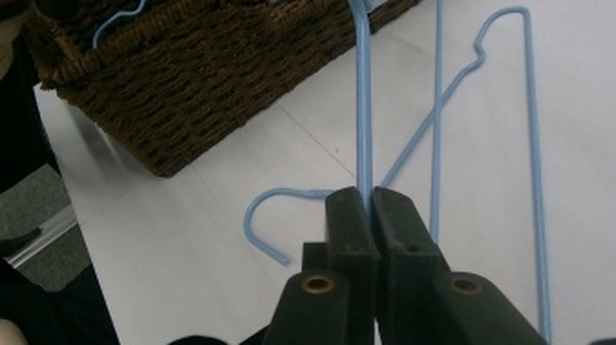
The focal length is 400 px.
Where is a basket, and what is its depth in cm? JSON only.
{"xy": [216, 66], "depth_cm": 30.1}
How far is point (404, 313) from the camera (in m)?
0.08
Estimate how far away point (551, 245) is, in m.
0.23
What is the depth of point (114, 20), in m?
0.46
